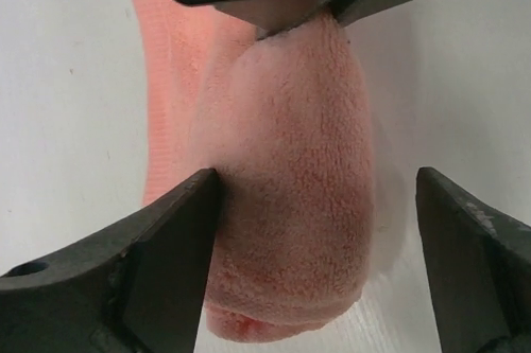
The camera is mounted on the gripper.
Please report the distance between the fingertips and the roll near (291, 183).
0.7 in.
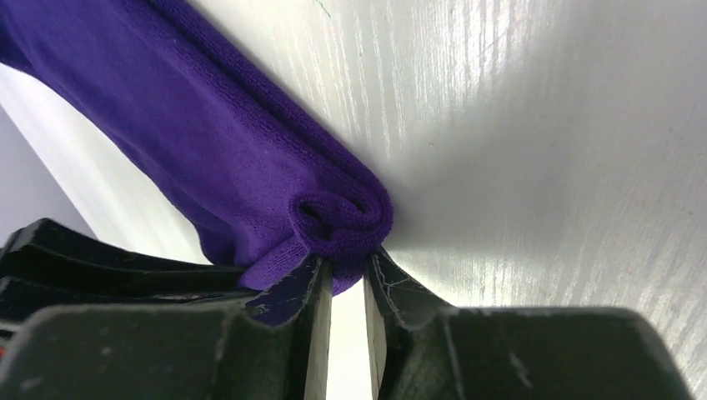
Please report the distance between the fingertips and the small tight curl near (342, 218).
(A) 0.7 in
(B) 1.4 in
A
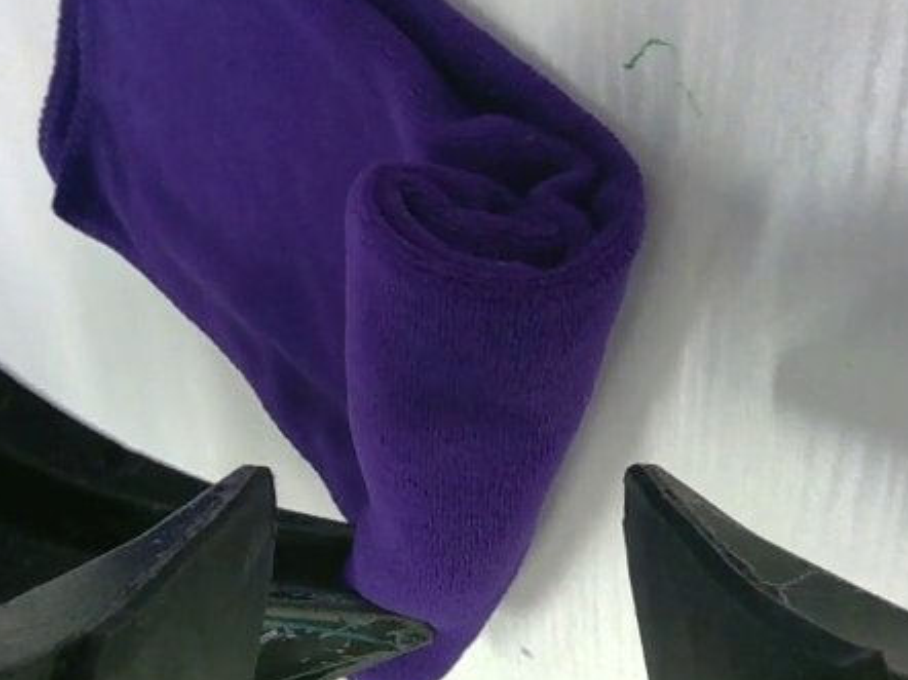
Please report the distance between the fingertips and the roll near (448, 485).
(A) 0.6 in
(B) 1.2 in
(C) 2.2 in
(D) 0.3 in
B
